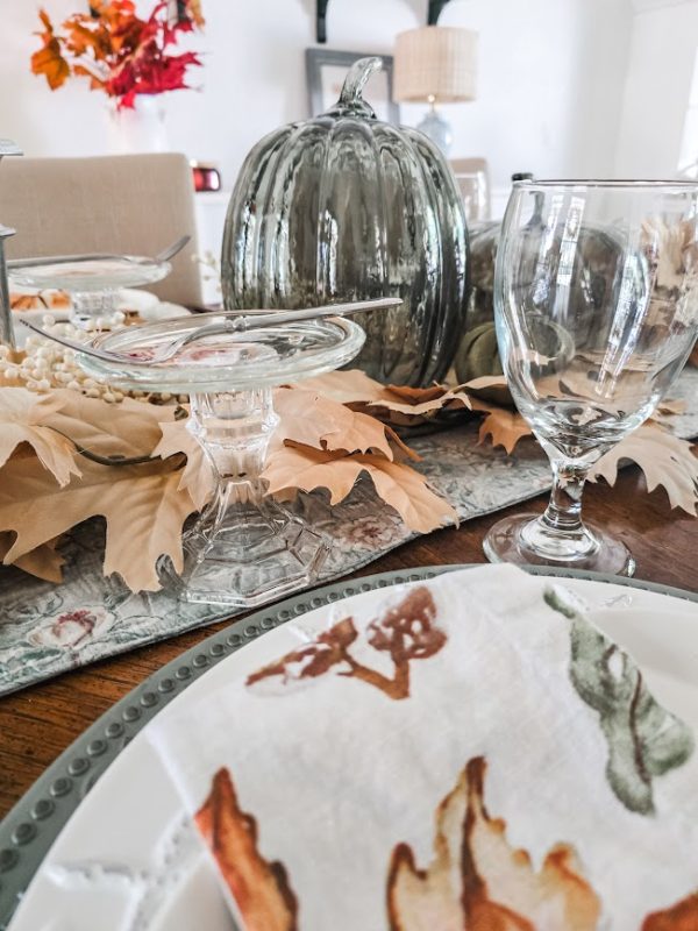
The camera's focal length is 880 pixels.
* **the glass cake stand at (235, 445) - width (cm):** 13.3
* **physical length of the metal utensil at (222, 326) (cm):** 17.3
* **camera depth of the glass cake stand at (235, 445) (cm):** 40.1
